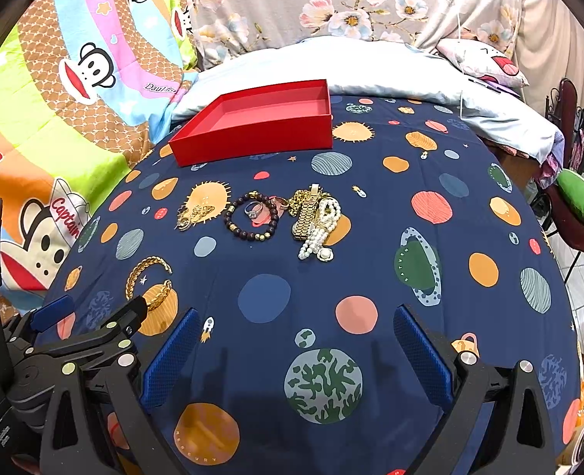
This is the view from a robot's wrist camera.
<question>Tell which is farther away: pixel (455, 143) or pixel (384, 179).</question>
<answer>Pixel (455, 143)</answer>
<question>How far is pixel (168, 120) from pixel (353, 366)? Answer in centimeters. Roughly is fine.</question>
<answer>64 centimetres</answer>
<question>Identify whichever of pixel (394, 151) and pixel (168, 120) lies farther from the camera.</question>
<answer>Pixel (168, 120)</answer>
<question>Give an estimate of the distance between pixel (394, 151) and pixel (455, 143). Answer in centimeters. Roughly is fine.</question>
<answer>13 centimetres</answer>
<question>How far into the scene is pixel (353, 366), counting from the camera? Answer in centimeters. Roughly is fine.</question>
<answer>14 centimetres</answer>
